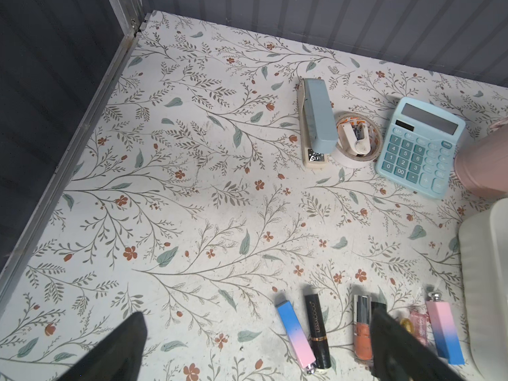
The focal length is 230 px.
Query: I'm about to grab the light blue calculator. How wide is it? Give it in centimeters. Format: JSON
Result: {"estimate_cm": 12.1}
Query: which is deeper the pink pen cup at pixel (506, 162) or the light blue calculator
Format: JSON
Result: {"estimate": "light blue calculator"}
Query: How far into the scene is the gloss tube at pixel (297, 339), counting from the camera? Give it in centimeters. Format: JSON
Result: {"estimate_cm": 27.6}
